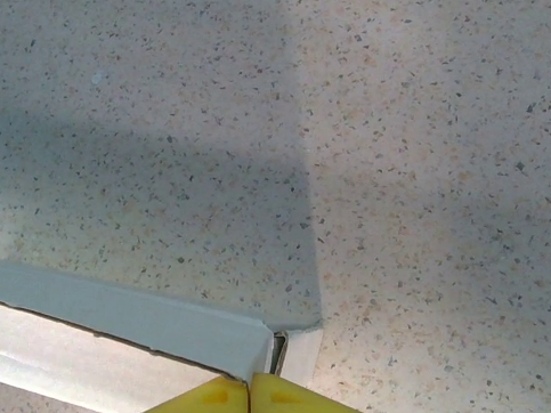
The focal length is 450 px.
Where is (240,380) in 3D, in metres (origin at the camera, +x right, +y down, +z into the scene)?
(-0.007, 0.033, 0.083)

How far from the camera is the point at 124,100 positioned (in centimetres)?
28.1

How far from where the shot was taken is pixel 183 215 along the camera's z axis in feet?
0.834

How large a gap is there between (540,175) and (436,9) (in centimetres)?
10.8

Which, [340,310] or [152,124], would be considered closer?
[340,310]

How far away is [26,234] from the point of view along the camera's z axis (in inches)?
10.58

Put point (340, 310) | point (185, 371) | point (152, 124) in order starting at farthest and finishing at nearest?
1. point (152, 124)
2. point (340, 310)
3. point (185, 371)

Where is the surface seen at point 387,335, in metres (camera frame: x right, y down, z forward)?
(0.055, 0.064, 0.219)

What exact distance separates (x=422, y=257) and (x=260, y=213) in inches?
3.41

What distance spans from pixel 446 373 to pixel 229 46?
21.8 centimetres

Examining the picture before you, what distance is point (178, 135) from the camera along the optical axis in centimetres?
26.8

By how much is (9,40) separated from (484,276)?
13.46 inches

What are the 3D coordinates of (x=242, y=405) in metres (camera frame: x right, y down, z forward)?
(-0.006, 0.034, 0.074)

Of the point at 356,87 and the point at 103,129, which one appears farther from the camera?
the point at 103,129

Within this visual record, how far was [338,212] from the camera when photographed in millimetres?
240

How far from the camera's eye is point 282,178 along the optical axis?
0.250 meters

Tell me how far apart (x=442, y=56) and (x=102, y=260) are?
0.223 meters

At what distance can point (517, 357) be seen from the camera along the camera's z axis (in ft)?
0.682

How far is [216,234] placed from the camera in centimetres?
24.8

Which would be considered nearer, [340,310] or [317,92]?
[340,310]

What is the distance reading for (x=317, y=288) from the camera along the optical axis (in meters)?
0.231

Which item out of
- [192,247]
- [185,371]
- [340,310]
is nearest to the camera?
[185,371]

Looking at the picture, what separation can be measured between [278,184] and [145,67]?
0.394 feet
